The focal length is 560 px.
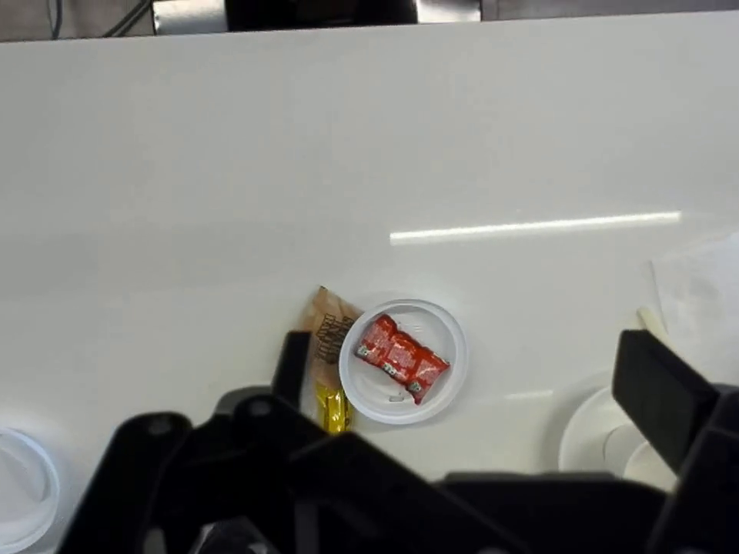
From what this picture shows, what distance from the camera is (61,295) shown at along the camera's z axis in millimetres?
374

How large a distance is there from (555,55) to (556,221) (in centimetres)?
11.4

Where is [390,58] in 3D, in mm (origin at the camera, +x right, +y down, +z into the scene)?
(14, -146, 377)

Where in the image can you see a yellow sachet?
(333, 409)

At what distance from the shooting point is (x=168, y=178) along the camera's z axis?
37.2 cm

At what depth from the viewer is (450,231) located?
40.1 centimetres

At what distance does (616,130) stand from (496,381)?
200mm

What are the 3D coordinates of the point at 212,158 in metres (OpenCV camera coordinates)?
(-0.104, -0.079, 0.373)

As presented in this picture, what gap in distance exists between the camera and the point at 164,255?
37.8 centimetres

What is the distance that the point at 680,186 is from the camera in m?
0.417

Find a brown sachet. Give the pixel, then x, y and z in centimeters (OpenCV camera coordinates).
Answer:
(327, 332), at (-2.9, 3.8, 38.8)

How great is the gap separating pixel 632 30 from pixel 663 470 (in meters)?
0.303

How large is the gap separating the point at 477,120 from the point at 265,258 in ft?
0.573

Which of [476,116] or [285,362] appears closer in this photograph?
[285,362]

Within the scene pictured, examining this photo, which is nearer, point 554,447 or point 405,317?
point 405,317

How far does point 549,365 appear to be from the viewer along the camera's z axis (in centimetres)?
42.7

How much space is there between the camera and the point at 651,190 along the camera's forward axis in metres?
0.415

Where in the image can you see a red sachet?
(402, 357)

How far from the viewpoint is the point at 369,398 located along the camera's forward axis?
394mm

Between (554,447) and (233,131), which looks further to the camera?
(554,447)
